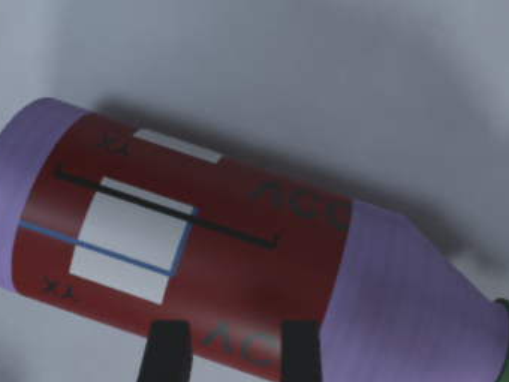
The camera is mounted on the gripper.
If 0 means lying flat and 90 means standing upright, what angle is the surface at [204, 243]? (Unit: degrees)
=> 26
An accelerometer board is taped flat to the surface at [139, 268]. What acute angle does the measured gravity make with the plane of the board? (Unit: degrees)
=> 87
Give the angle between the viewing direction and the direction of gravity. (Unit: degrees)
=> 16
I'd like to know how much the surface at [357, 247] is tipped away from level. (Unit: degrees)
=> 49
